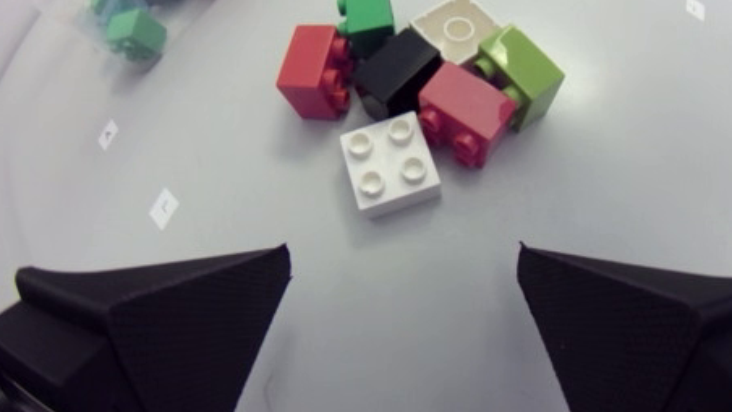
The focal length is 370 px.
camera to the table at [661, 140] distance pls It's about 5.1 inches away.
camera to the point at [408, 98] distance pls It's about 5.4 inches away.
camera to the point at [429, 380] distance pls It's about 5.3 inches away.
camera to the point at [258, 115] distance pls It's about 6.9 inches away.
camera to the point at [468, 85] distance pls It's about 4.8 inches away.
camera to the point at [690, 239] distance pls It's about 4.7 inches away.
